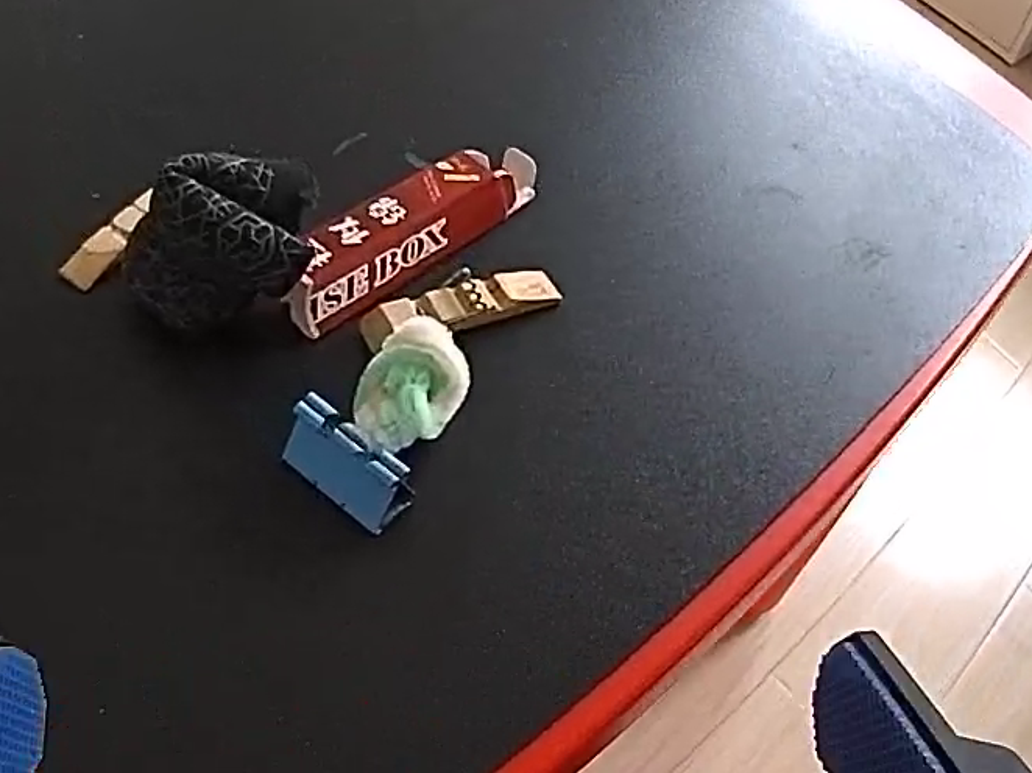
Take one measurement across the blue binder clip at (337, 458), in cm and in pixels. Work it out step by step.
Actual span ≈ 3.4 cm
Edges: (292, 422), (403, 512)
Span in the image = √((403 - 292)² + (512 - 422)²) = 143 px
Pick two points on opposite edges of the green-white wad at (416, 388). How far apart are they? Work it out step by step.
Actual span ≈ 2.5 cm
Edges: (369, 362), (458, 411)
Span in the image = √((458 - 369)² + (411 - 362)²) = 102 px
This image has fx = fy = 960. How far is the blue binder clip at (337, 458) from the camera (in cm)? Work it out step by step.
Depth = focal length · actual span / span in the image = 960 · 3.4 / 143 = 22.8 cm
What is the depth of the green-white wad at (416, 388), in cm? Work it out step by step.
Depth = focal length · actual span / span in the image = 960 · 2.5 / 102 = 23.5 cm
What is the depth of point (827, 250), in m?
0.304
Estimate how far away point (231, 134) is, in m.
0.308
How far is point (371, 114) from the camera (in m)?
0.321
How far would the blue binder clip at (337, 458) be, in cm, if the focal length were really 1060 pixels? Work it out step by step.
Depth = focal length · actual span / span in the image = 1060 · 3.4 / 143 = 25.2 cm
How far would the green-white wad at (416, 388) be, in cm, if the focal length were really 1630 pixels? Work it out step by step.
Depth = focal length · actual span / span in the image = 1630 · 2.5 / 102 = 40.0 cm
